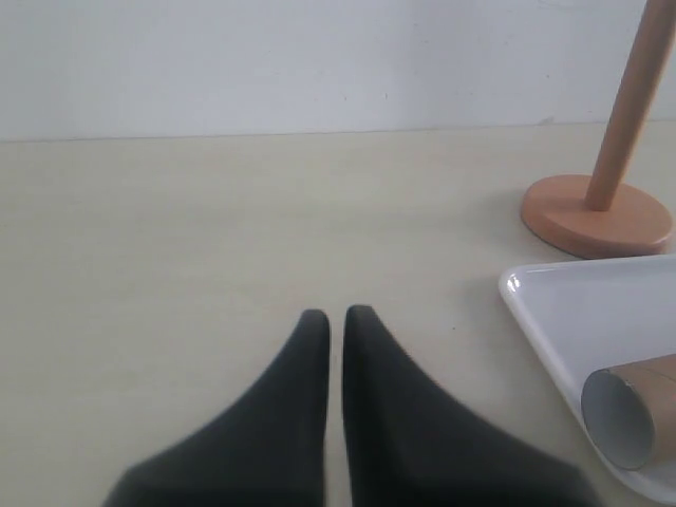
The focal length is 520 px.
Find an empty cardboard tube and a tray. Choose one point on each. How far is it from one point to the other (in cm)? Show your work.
Empty cardboard tube: at (635, 408), depth ≈ 25.7 cm
Tray: at (550, 307), depth ≈ 39.5 cm
Gap across the image ≈ 3.2 cm
Depth gap = 39.5 − 25.7 = 13.8 cm
Distance = √(gap across the image² + depth gap²) = √(3.2² + 13.8²) = 14.2 cm
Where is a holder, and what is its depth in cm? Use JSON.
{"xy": [596, 211], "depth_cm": 48.5}
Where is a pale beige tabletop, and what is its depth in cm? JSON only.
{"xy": [211, 233], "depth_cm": 48.6}
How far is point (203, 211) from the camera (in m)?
0.52
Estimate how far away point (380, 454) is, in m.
0.06
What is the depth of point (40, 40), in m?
0.59
